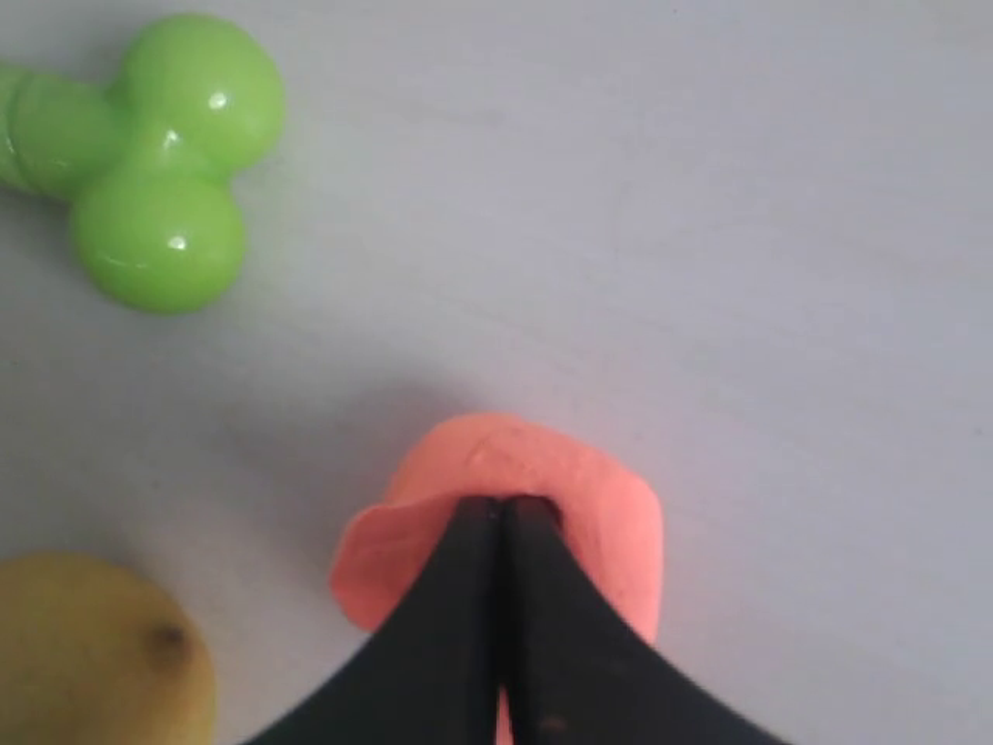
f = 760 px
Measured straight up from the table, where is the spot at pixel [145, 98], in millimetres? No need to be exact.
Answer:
26 millimeters
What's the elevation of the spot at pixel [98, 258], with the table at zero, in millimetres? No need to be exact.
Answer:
25 millimeters
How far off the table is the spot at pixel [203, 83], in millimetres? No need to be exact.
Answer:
24 millimeters
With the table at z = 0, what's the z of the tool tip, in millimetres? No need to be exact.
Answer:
30 millimeters
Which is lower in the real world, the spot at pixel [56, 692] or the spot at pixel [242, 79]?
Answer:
the spot at pixel [242, 79]
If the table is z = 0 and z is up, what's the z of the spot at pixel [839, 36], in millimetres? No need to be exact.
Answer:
0 millimeters
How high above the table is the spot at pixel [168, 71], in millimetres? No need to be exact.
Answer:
27 millimeters
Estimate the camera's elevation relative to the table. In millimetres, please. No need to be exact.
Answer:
151 millimeters
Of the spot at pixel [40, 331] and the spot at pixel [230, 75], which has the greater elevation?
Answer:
the spot at pixel [230, 75]
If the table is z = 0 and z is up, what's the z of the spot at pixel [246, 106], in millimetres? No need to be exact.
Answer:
18 millimeters
